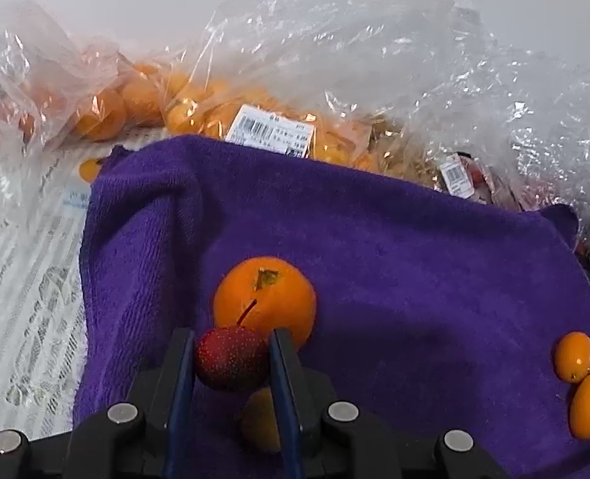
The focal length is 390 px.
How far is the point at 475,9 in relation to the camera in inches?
12.71

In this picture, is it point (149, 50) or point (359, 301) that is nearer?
point (359, 301)

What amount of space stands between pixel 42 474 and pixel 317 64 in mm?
315

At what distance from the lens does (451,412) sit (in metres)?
0.169

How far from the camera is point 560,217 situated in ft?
0.979

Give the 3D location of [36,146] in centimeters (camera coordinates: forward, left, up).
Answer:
(18.5, 15.0, 5.6)

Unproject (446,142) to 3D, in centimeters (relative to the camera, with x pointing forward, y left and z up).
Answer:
(30.4, -13.1, 8.1)

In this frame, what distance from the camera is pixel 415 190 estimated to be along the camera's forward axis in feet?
0.834

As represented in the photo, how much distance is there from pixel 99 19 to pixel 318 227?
0.895 ft

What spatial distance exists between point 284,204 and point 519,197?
0.751 feet

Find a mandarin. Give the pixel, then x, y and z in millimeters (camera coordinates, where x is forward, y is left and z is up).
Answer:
(265, 300), at (144, 11, -23)

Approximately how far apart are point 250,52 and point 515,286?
27.7 centimetres

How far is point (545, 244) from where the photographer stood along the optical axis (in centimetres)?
28.6

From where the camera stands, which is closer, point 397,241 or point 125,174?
point 125,174

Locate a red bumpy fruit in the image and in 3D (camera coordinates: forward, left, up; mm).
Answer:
(232, 359), at (109, 18, -36)

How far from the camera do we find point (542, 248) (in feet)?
0.938

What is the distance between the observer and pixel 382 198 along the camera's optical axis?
250 mm

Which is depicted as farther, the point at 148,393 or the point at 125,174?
the point at 125,174

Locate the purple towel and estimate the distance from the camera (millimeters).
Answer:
[393,246], 251 millimeters

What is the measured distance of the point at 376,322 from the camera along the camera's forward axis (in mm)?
193
